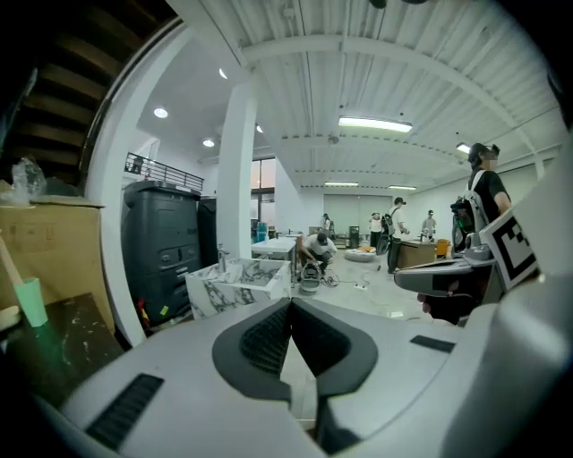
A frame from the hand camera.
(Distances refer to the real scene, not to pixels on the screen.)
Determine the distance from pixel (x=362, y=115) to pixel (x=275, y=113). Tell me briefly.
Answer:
1.41 m
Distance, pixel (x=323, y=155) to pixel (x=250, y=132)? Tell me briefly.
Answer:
My estimate is 2.64 m.
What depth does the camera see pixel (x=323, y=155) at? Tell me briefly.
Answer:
Maybe 3.22 m.
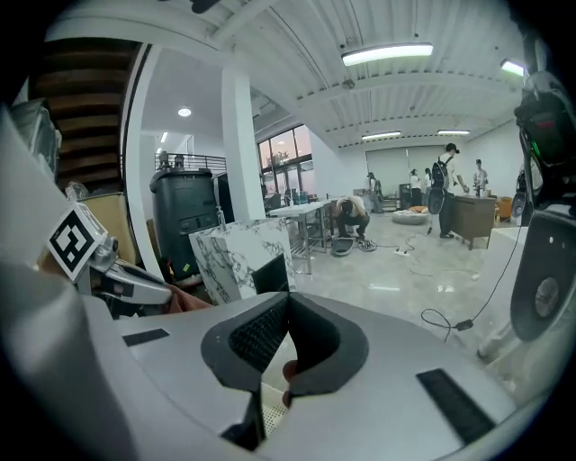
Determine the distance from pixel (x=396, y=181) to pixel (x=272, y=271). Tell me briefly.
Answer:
5.84 m
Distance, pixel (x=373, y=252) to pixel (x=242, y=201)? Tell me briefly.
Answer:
My estimate is 1.89 m.
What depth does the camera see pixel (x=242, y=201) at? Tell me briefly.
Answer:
Maybe 1.20 m.
